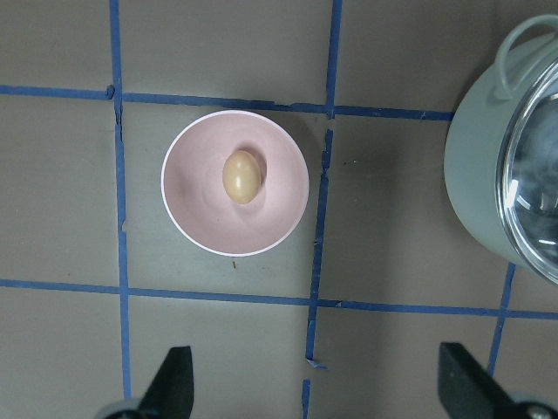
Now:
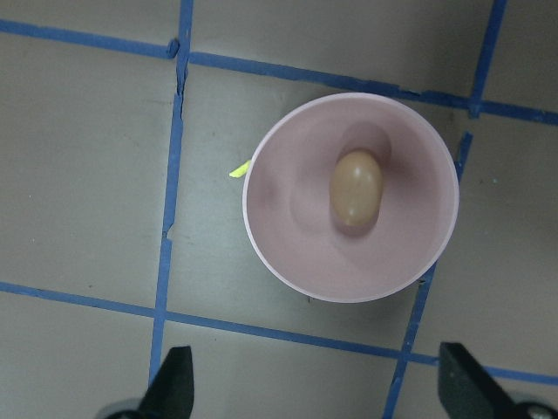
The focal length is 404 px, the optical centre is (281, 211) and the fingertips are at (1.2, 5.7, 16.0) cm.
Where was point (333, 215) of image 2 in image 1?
[230, 197]
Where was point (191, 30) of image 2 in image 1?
[121, 78]
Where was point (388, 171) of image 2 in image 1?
[263, 162]
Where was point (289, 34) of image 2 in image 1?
[191, 73]
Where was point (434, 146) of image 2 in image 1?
[286, 140]
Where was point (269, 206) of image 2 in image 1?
[187, 196]
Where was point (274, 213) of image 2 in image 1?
[191, 201]
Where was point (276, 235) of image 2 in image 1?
[193, 216]
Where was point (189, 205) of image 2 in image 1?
[135, 204]
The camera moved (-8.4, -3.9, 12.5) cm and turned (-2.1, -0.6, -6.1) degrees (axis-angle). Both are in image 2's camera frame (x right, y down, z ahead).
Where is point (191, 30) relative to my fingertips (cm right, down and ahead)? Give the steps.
In image 1: (121, 78)
Lens distortion: small
With the camera's turn undone = (121, 78) rotated by (2.1, 0.6, 6.1) degrees = (140, 46)
Disparity in x = 140 − 191 = -51 px
Pixels from centre = 140 − 281 = -141 px
Depth = (focal length × move right − pixels from centre × move ahead) ÷ disparity = (404 × (-8.4) − (-141) × 12.5) ÷ (-51) = (-3393.6 − (-1762.5)) ÷ (-51) = -1631.1 ÷ (-51) = 32.0 cm
Right of the camera = (x − centre x) × depth ÷ focal length = (191 − 281) × 32.0 ÷ 404 = -7.1 cm
Down from the camera = (y − centre y) × depth ÷ focal length = (30 − 211) × 32.0 ÷ 404 = -14.3 cm
From the fingertips = (right, down, depth) − fingertips = (-7.1, -14.3, 32.0) − (1.2, 5.7, 16.0) = (-8.3, -20.0, 16.0) cm
Between the fingers? no
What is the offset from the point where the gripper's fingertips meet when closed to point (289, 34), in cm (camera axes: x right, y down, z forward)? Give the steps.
In image 1: (191, 73)
Lens distortion: small
With the camera's turn undone = (191, 73) rotated by (2.1, 0.6, 6.1) degrees = (210, 48)
Disparity in x = 210 − 289 = -79 px
Pixels from centre = 210 − 281 = -71 px
Depth = (focal length × move right − pixels from centre × move ahead) ÷ disparity = (404 × (-8.4) − (-71) × 12.5) ÷ (-79) = (-3393.6 − (-887.5)) ÷ (-79) = -2506.1 ÷ (-79) = 31.7 cm
Right of the camera = (x − centre x) × depth ÷ focal length = (289 − 281) × 31.7 ÷ 404 = 0.6 cm
Down from the camera = (y − centre y) × depth ÷ focal length = (34 − 211) × 31.7 ÷ 404 = -13.9 cm
From the fingertips = (right, down, depth) − fingertips = (0.6, -13.9, 31.7) − (1.2, 5.7, 16.0) = (-0.6, -19.6, 15.7) cm
Between the fingers? no
